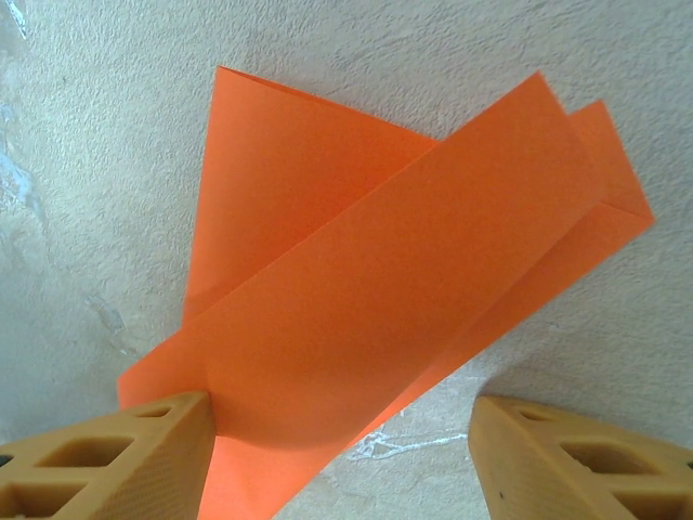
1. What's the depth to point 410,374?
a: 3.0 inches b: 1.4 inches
a
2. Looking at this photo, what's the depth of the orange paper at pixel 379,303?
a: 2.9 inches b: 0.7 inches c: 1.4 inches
a
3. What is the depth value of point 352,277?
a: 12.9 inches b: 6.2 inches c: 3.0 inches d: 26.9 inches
c
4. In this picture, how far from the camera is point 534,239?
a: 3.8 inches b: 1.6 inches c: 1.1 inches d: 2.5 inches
d
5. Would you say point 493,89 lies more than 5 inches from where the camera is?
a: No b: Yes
a
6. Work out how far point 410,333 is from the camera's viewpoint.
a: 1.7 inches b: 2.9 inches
b
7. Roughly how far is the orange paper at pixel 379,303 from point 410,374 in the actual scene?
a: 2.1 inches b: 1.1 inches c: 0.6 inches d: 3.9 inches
c
